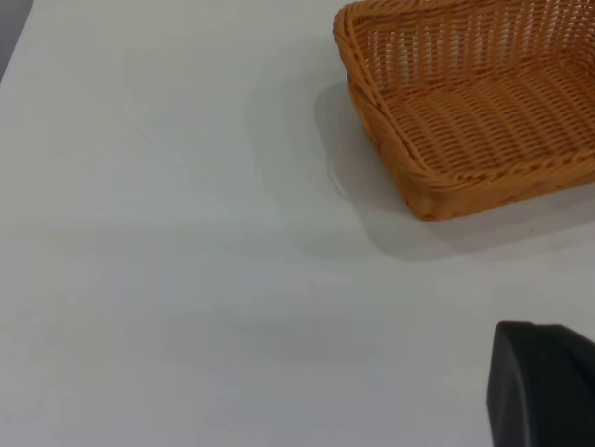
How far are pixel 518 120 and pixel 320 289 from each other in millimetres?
242

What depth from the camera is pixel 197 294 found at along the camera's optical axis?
16.81 inches

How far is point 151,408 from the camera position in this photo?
0.381m

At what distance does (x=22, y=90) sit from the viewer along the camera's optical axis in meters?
0.533

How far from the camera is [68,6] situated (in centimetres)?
59.8

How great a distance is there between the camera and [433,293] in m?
0.435

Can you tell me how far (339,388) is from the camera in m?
0.392

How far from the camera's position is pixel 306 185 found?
48.6cm

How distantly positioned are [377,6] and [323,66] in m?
0.088

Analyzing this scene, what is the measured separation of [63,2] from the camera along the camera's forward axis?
0.600 metres

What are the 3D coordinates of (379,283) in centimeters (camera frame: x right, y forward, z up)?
(6.0, 43.7, -4.4)

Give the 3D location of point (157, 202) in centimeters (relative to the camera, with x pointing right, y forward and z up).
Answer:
(-10.9, 47.2, 1.6)

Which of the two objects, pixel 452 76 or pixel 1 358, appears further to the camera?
pixel 452 76

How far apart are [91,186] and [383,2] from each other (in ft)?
0.901

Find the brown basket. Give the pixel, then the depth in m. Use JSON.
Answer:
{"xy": [489, 96], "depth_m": 0.544}

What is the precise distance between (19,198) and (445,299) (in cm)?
32.9
